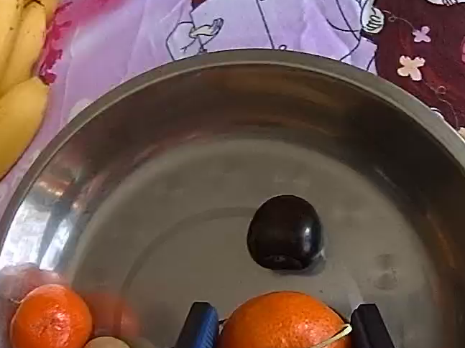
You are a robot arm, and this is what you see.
If you guide a person facing the camera toward the smaller mandarin at column 52, row 328 by clock directions, with 12 straight ahead, is it closer to 3 o'clock or 9 o'clock? 3 o'clock
Horizontally speaking, is the smaller mandarin at column 52, row 328 between the dark plum at column 285, row 232 and the left edge of the image? Yes
